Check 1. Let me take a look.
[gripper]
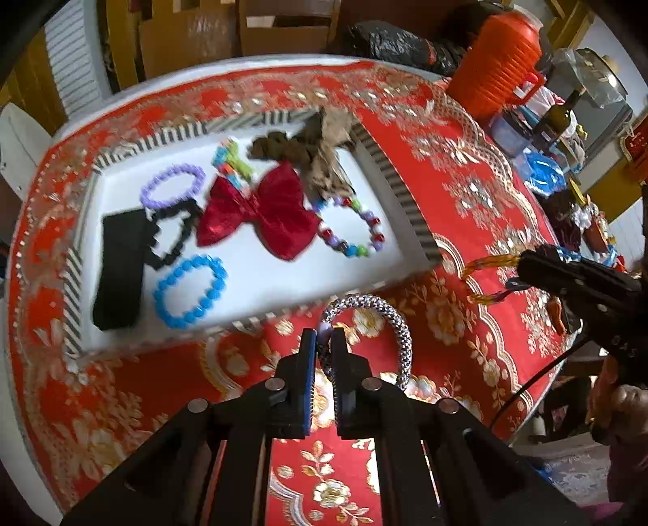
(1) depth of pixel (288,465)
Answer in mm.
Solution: 146
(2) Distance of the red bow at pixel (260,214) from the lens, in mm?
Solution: 204
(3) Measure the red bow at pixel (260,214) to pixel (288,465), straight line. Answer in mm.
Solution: 206
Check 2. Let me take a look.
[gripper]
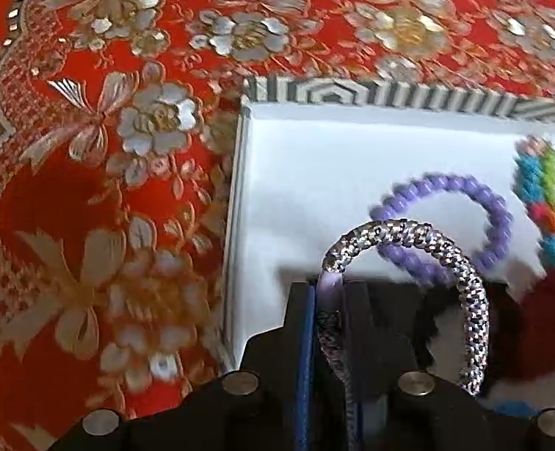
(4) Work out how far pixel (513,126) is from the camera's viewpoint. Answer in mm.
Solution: 231
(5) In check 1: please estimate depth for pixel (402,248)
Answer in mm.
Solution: 237
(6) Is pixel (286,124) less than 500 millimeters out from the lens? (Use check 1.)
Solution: yes
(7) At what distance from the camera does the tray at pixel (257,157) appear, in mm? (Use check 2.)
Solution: 234
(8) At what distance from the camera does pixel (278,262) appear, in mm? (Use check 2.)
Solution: 216
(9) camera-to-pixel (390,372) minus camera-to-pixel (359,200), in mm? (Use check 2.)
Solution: -140
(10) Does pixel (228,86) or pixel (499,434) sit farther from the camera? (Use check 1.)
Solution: pixel (228,86)
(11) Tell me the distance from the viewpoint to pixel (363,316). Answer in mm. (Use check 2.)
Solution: 105
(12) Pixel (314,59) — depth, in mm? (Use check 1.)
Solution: 422
